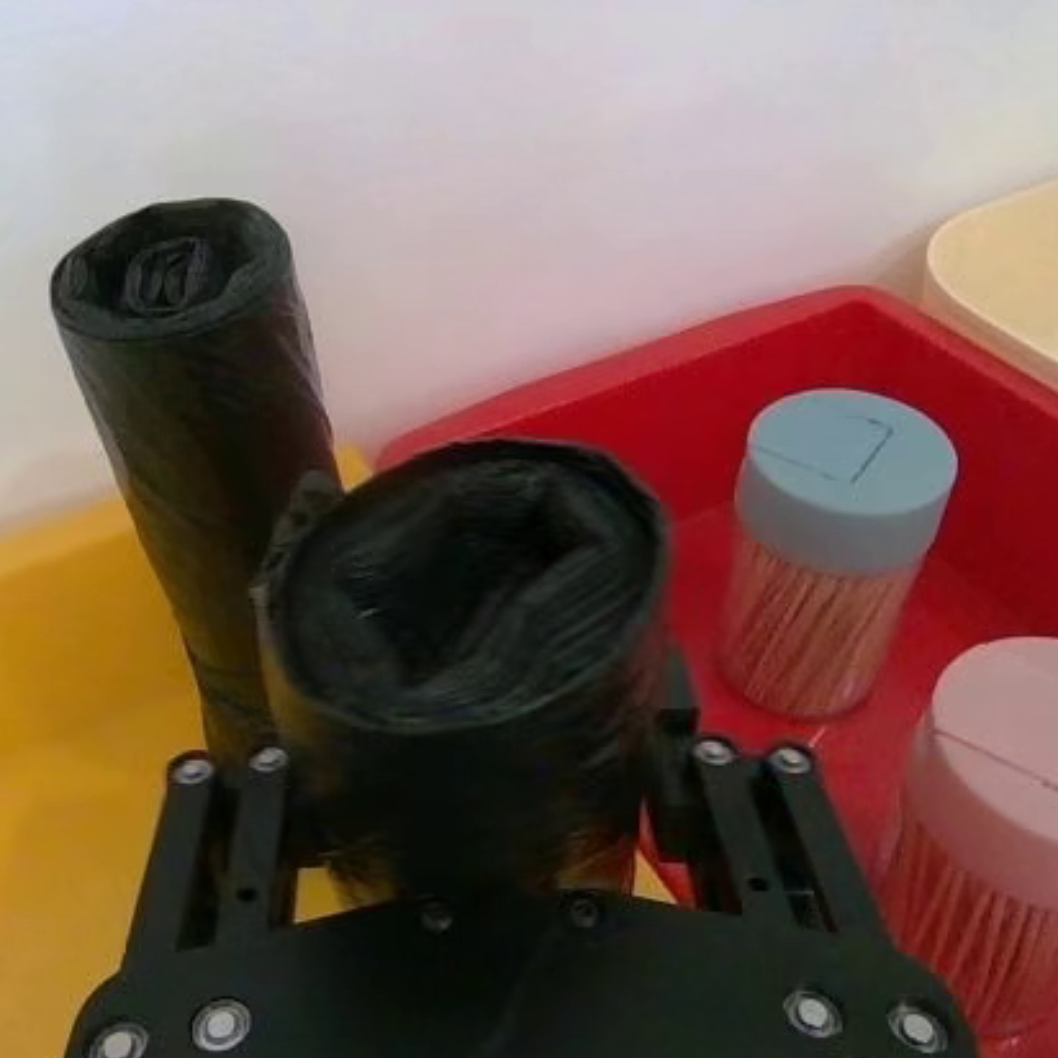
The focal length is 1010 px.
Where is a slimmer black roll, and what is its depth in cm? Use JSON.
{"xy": [178, 306], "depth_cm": 17.3}
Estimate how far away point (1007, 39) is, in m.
0.331
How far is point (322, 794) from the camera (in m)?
0.135
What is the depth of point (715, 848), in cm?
13.9
